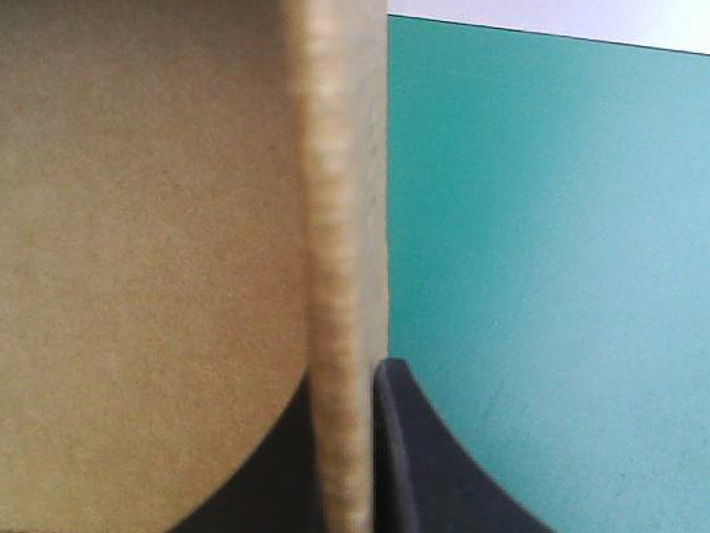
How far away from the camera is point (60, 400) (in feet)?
0.55

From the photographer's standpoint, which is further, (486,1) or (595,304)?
(486,1)

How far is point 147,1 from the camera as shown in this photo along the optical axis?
140 millimetres

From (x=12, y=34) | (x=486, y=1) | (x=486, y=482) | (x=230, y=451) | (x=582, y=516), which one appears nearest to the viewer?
(x=486, y=482)

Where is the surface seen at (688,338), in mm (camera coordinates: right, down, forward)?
(196, 42, 390)

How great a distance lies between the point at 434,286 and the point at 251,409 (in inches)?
11.66

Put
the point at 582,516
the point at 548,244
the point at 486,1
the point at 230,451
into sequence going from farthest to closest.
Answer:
the point at 486,1 → the point at 548,244 → the point at 582,516 → the point at 230,451

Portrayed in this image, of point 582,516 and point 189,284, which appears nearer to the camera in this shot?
point 189,284

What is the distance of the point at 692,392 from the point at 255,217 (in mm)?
320

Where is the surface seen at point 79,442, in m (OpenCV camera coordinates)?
(-0.070, 0.045, 0.170)

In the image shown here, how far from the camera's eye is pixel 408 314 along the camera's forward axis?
448 millimetres

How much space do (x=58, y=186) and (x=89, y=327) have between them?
0.04 m

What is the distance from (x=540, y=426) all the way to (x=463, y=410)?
4.5 cm

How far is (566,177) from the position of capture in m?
0.46

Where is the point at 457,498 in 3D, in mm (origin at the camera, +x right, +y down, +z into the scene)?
(12, 27, 77)

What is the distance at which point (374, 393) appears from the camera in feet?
0.34

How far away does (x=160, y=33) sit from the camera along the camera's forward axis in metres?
0.14

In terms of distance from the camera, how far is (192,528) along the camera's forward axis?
0.228 ft

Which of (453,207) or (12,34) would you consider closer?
(12,34)

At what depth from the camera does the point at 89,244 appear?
0.509 ft

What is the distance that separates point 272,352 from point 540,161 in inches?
14.19

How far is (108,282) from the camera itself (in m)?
0.16
